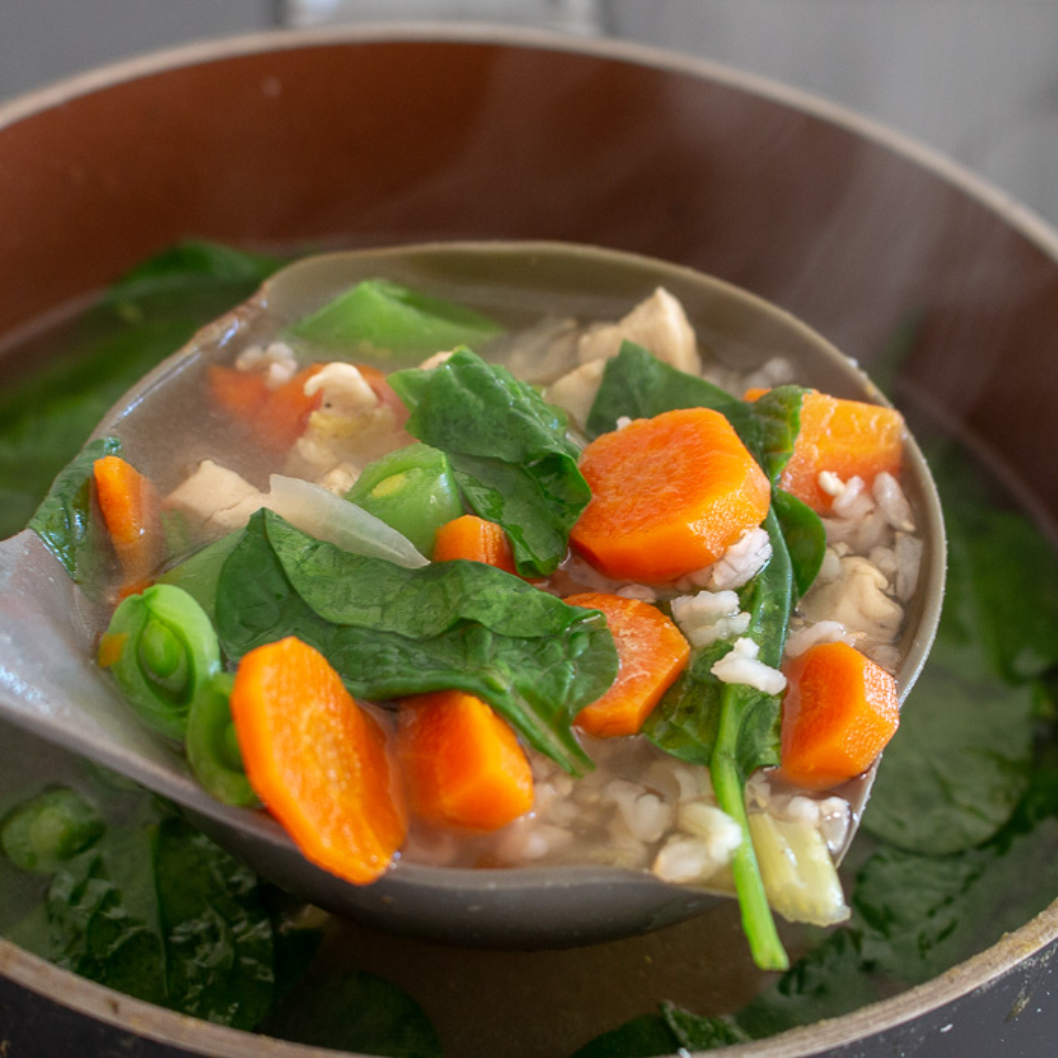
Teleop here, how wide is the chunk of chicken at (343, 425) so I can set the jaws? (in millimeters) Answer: about 14 millimeters
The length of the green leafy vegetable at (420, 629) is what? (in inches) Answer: about 1.7 inches
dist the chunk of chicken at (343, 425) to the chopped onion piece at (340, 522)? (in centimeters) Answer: about 3.0 centimeters
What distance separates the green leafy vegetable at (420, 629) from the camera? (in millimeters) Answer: about 185 millimeters
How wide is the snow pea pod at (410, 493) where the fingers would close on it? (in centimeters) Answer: about 1.3 centimeters
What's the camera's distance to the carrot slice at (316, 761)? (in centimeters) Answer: about 17.3 centimeters
